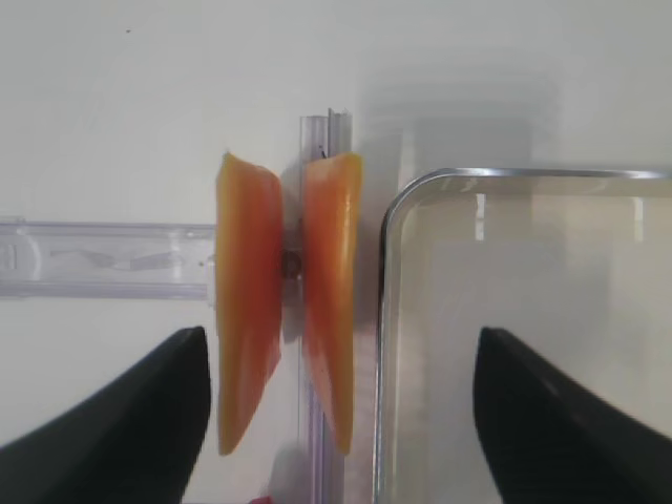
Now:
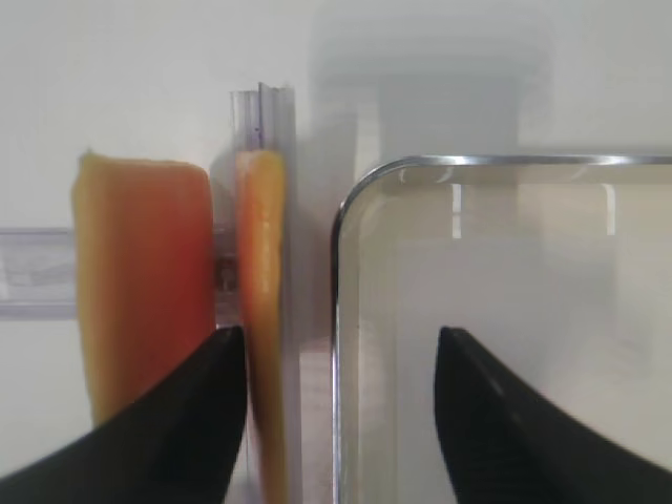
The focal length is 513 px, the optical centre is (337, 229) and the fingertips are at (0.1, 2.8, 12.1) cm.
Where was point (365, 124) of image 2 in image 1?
[408, 142]
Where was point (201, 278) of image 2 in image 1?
[274, 267]
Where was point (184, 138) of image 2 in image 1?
[261, 153]
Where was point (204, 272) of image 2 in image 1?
[275, 262]
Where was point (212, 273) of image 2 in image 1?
[280, 264]
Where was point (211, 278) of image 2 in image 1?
[279, 268]
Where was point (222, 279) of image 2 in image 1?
[287, 269]
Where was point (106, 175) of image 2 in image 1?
[238, 171]
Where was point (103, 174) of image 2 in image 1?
[236, 170]
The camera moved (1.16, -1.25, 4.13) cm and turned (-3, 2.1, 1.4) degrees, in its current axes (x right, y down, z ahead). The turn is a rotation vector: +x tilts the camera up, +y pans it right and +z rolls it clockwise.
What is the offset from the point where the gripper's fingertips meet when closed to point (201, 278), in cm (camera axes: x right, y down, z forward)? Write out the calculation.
In image 1: (274, 267)
Lens distortion: small
Corrected for the turn = (274, 267) rotated by (3, -2.1, -1.4) degrees = (256, 242)
Shift in x = 256 − 201 = 55 px
Pixels from centre = 256 − 337 = -81 px
Depth = (focal length × move right − pixels from centre × move ahead) ÷ shift = (513 × 1.16 − (-81) × 4.13) ÷ 55 = (595.08 − (-334.53)) ÷ 55 = 929.61 ÷ 55 = 16.9 cm
Right of the camera = (x − centre x) × depth ÷ focal length = (201 − 337) × 16.9 ÷ 513 = -4.5 cm
Down from the camera = (y − centre y) × depth ÷ focal length = (278 − 229) × 16.9 ÷ 513 = 1.6 cm
Offset = (right, down, depth) − fingertips = (-4.5, 1.6, 16.9) − (0.1, 2.8, 12.1) = (-4.6, -1.2, 4.8) cm
Is that point where the fingertips would close? no
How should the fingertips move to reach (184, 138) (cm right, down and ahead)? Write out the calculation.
In image 1: (261, 153)
Lens distortion: small
Corrected for the turn = (261, 153) rotated by (3, -2.1, -1.4) degrees = (239, 127)
Shift in x = 239 − 184 = 55 px
Pixels from centre = 239 − 337 = -98 px
Depth = (focal length × move right − pixels from centre × move ahead) ÷ shift = (513 × 1.16 − (-98) × 4.13) ÷ 55 = (595.08 − (-404.74)) ÷ 55 = 999.82 ÷ 55 = 18.2 cm
Right of the camera = (x − centre x) × depth ÷ focal length = (184 − 337) × 18.2 ÷ 513 = -5.4 cm
Down from the camera = (y − centre y) × depth ÷ focal length = (138 − 229) × 18.2 ÷ 513 = -3.2 cm
Offset = (right, down, depth) − fingertips = (-5.4, -3.2, 18.2) − (0.1, 2.8, 12.1) = (-5.5, -6.0, 6.1) cm
Is that point where the fingertips would close? no
